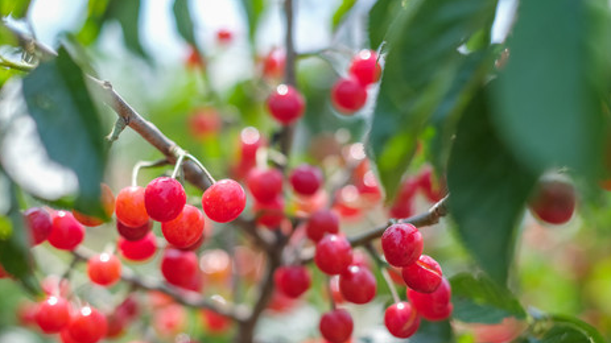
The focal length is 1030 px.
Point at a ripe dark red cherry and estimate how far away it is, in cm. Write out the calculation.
Location: (553, 199)
Edge pixels: (548, 222), (558, 177)
Span in pixels = sqrt((558 - 548)^2 + (222 - 177)^2) = 46 px
True span: about 1.3 cm
Depth = focal length * true span / span in pixels = 1030 * 1.3 / 46 = 29.1 cm
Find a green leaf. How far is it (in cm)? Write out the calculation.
Location: (486, 190)
Edge pixels: (474, 98), (499, 282)
Span in pixels = sqrt((499 - 474)^2 + (282 - 98)^2) = 186 px
True span: about 4.2 cm
Depth = focal length * true span / span in pixels = 1030 * 4.2 / 186 = 23.3 cm
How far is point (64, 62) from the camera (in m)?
0.246
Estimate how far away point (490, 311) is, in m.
0.350
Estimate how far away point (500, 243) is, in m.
0.225
